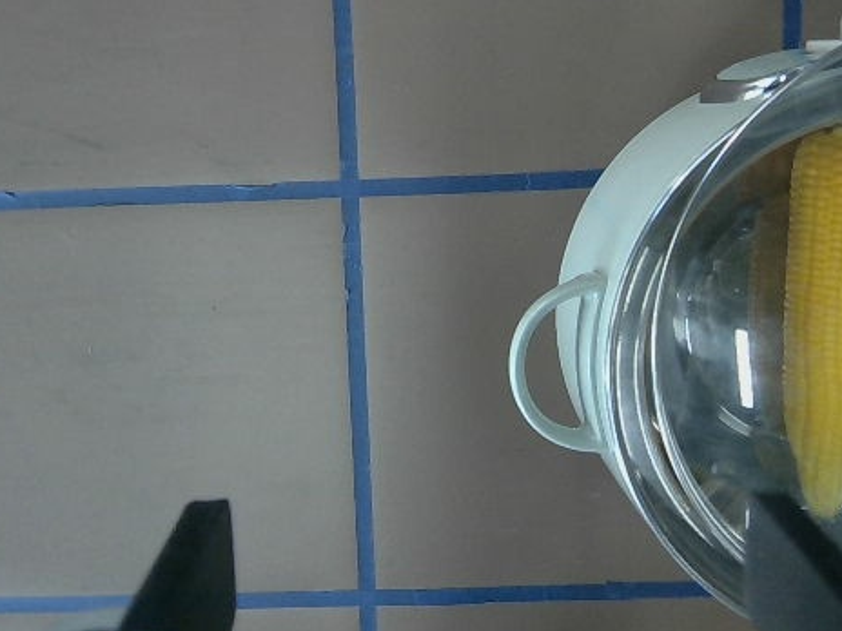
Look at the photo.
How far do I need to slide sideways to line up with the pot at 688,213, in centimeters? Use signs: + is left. -9.4
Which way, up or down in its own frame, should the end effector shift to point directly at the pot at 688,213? up
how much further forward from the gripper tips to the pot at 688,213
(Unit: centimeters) 17.3
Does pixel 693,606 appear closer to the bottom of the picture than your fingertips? yes
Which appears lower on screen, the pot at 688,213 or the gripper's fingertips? the gripper's fingertips
